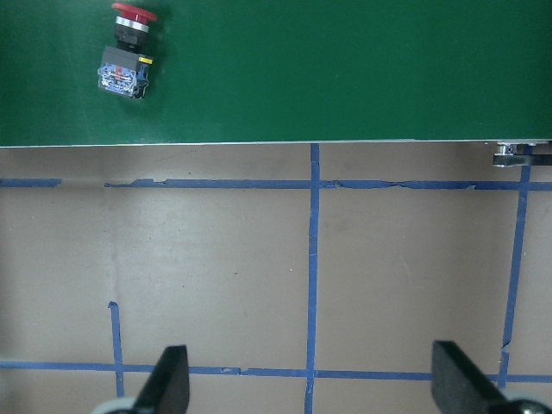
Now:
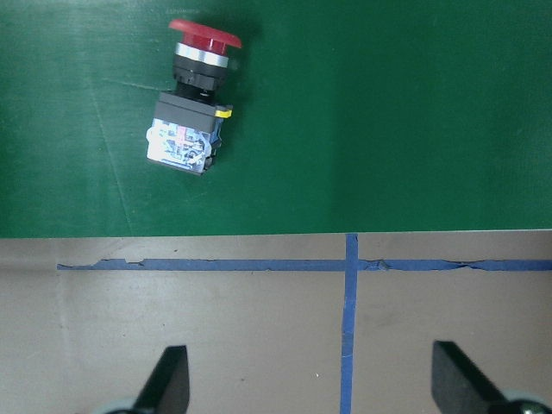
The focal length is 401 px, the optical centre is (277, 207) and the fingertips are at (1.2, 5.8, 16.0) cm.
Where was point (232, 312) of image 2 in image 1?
[229, 219]
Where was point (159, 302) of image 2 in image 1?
[177, 211]
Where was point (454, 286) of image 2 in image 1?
[390, 201]
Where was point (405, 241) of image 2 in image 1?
[353, 165]
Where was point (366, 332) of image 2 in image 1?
[327, 236]
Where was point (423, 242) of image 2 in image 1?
[366, 167]
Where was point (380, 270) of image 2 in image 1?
[336, 188]
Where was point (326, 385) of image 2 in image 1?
[297, 278]
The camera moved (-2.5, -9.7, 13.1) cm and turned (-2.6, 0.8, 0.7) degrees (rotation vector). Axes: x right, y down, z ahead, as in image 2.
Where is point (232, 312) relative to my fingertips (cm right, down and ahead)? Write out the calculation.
In image 1: (229, 219)
Lens distortion: small
Corrected for the turn = (229, 219) rotated by (2.6, -0.8, -0.7) degrees = (223, 201)
Shift in y = 201 - 312 = -111 px
Pixels from centre = 201 - 207 = -6 px
Depth = (focal length * move down - pixels from centre * move ahead) / shift = (401 * (-9.7) - (-6) * 13.1) / (-111) = (-3889.7 - (-78.6)) / (-111) = -3811.1 / (-111) = 34.3 cm
Right of the camera = (x - centre x) * depth / focal length = (232 - 277) * 34.3 / 401 = -3.8 cm
Down from the camera = (y - centre y) * depth / focal length = (312 - 207) * 34.3 / 401 = 9.0 cm
From the fingertips = (right, down, depth) - fingertips = (-3.8, 9.0, 34.3) - (1.2, 5.8, 16.0) = (-5.0, 3.2, 18.3) cm
Between the fingers? no
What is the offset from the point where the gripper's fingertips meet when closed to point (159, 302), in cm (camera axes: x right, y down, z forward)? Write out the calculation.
In image 1: (177, 211)
Lens distortion: small
Corrected for the turn = (177, 211) rotated by (2.6, -0.8, -0.7) degrees = (171, 194)
Shift in y = 194 - 302 = -108 px
Pixels from centre = 194 - 207 = -13 px
Depth = (focal length * move down - pixels from centre * move ahead) / shift = (401 * (-9.7) - (-13) * 13.1) / (-108) = (-3889.7 - (-170.3)) / (-108) = -3719.4 / (-108) = 34.4 cm
Right of the camera = (x - centre x) * depth / focal length = (159 - 277) * 34.4 / 401 = -10.1 cm
Down from the camera = (y - centre y) * depth / focal length = (302 - 207) * 34.4 / 401 = 8.1 cm
From the fingertips = (right, down, depth) - fingertips = (-10.1, 8.1, 34.4) - (1.2, 5.8, 16.0) = (-11.3, 2.3, 18.4) cm
Between the fingers? no
